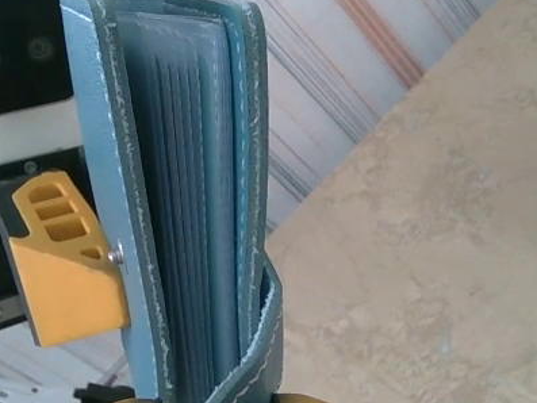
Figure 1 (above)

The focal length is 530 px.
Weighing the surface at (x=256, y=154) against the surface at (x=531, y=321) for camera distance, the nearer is the surface at (x=256, y=154).
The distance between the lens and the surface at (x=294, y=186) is 79.2 cm.
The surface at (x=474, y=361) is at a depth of 40.8 cm.
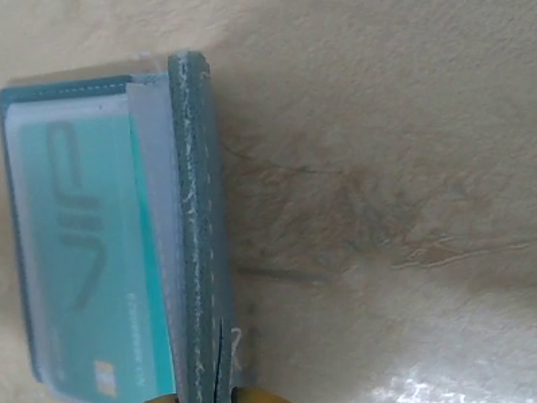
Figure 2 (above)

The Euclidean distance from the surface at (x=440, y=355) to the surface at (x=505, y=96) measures 5.8 cm.
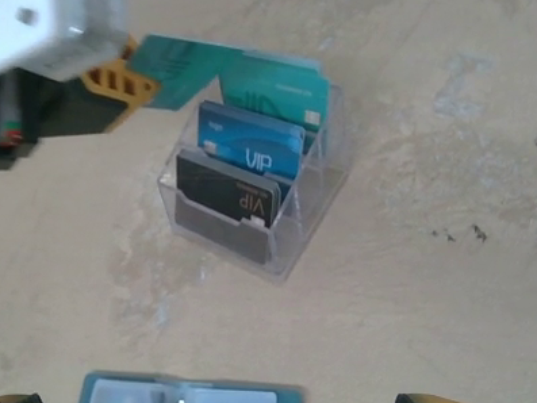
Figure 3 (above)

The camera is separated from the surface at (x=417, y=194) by 35.9 cm.
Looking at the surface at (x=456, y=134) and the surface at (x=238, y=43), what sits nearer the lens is the surface at (x=456, y=134).
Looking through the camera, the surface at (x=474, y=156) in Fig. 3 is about 36.0 cm away.
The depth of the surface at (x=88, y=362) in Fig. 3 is 37.4 cm.
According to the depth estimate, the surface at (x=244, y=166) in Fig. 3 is 36.7 cm from the camera.
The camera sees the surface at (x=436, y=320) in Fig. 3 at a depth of 31.5 cm.
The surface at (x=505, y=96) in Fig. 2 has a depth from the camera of 11.1 cm.
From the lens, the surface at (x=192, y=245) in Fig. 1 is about 8.6 cm away.
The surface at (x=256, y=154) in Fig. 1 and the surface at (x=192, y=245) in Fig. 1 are 1.9 cm apart.
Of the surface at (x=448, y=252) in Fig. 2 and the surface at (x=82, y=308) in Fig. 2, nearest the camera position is the surface at (x=448, y=252) in Fig. 2.
